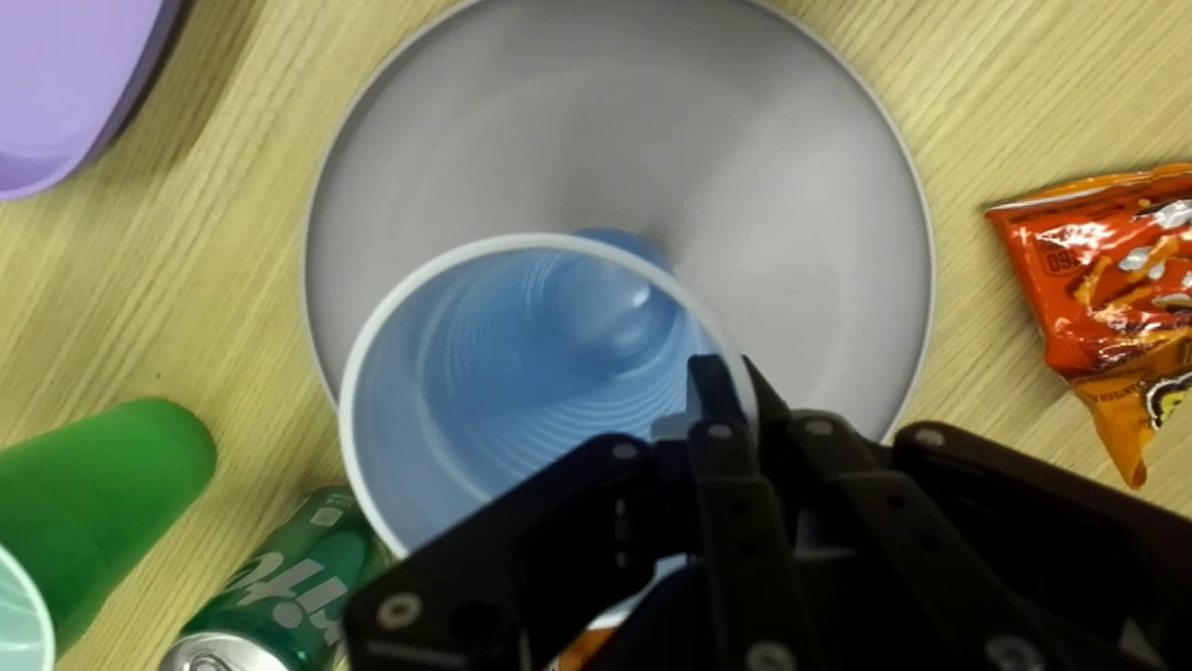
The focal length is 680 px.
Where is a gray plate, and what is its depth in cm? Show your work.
Position in the image: (668, 119)
Edge pixels: (320, 181), (928, 228)
Span in pixels = √((928 − 320)² + (228 − 181)²) = 610 px
Physical span ≈ 25.4 cm
Distance from the camera = focal length × physical span / span in pixels = 680 × 25.4 / 610 = 28.3 cm
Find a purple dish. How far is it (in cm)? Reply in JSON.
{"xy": [80, 45], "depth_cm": 27.8}
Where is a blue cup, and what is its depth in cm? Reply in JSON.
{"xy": [523, 348], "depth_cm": 23.0}
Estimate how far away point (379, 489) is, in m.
0.160
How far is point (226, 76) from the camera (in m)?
0.280
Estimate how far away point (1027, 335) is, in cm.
29.5
